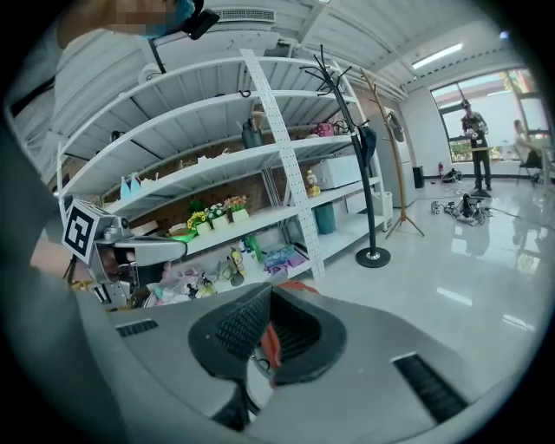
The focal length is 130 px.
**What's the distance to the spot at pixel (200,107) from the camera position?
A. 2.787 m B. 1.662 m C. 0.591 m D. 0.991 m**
C. 0.591 m

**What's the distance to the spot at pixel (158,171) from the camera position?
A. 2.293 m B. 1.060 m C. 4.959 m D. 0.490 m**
B. 1.060 m

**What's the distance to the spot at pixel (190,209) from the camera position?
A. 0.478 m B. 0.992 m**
B. 0.992 m

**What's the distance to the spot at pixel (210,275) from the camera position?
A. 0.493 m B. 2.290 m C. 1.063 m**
C. 1.063 m

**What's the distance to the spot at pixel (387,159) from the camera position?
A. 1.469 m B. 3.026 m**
A. 1.469 m

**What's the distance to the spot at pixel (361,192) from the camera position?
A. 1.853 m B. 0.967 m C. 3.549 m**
A. 1.853 m

